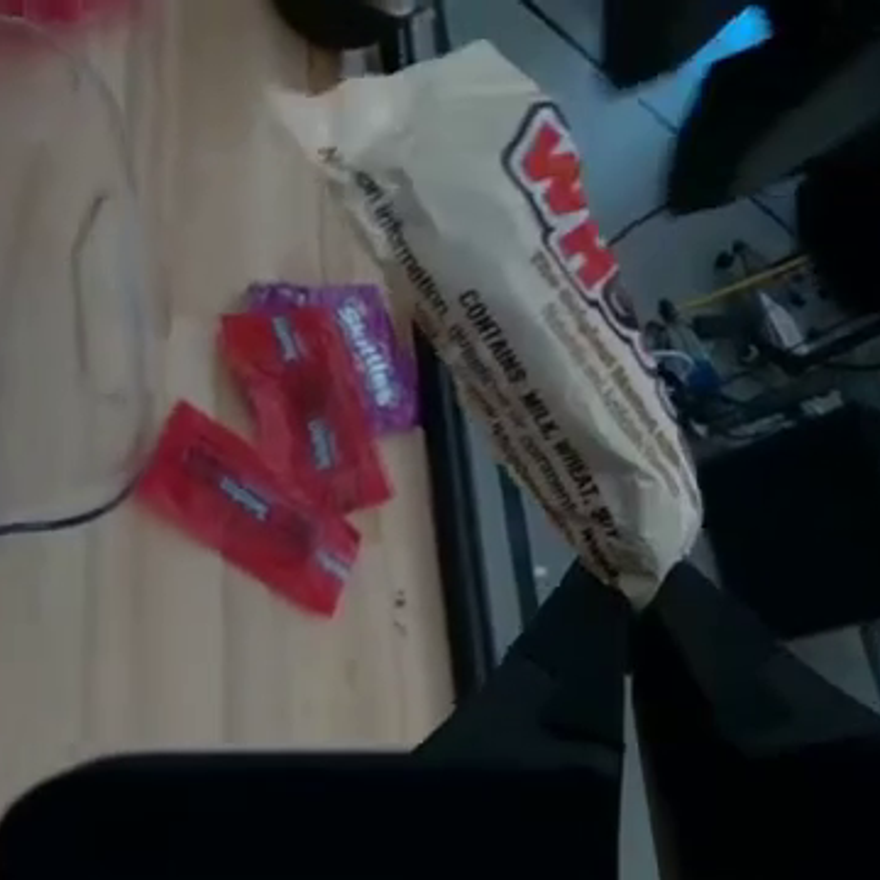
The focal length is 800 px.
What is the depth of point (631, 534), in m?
0.089
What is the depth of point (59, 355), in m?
0.331
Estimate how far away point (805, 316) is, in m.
3.917
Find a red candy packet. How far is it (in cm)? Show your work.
Pixel: (284, 345)
Edge pixels: (272, 315), (345, 512)
Apparent span = √((345 - 272)² + (512 - 315)²) = 210 px
Physical span ≈ 10.7 cm
Distance from the camera = focal length × physical span / apparent span = 800 × 10.7 / 210 = 40.8 cm
